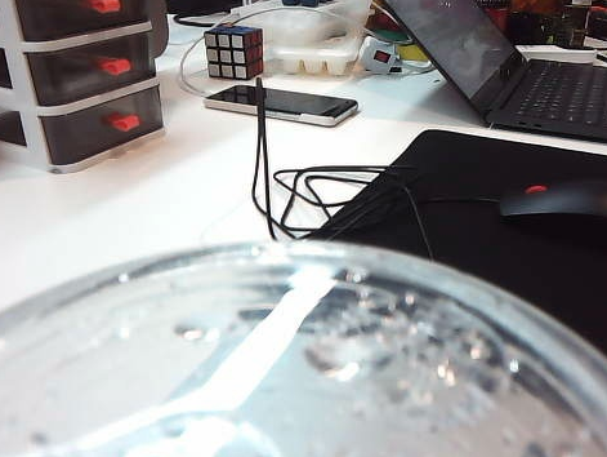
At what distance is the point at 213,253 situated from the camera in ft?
1.286

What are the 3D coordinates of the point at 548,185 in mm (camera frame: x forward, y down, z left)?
(410, -31, -176)

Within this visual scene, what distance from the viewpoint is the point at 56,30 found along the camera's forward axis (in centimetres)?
47.0

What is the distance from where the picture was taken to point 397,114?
0.657m

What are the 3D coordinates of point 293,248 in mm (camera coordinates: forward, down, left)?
(386, 13, 7)

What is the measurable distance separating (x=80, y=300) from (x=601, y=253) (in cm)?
32.2

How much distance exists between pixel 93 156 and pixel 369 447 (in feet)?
1.256

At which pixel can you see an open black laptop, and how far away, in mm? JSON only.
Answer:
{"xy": [580, 100], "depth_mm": 656}

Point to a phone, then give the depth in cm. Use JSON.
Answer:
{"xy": [284, 105], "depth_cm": 66.1}

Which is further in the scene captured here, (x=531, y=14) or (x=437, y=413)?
(x=531, y=14)

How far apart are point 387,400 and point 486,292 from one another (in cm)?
10.2

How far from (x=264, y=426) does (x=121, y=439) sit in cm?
6.1

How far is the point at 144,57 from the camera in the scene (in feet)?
1.797

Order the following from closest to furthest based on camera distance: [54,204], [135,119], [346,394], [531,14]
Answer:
[346,394] < [54,204] < [135,119] < [531,14]

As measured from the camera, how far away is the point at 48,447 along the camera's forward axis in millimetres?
258

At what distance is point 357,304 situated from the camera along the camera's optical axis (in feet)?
1.122

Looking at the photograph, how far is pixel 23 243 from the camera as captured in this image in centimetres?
40.2

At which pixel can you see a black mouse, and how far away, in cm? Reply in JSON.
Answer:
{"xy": [580, 202], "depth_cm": 38.1}

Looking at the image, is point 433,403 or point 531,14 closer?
point 433,403

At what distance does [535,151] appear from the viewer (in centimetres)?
53.6
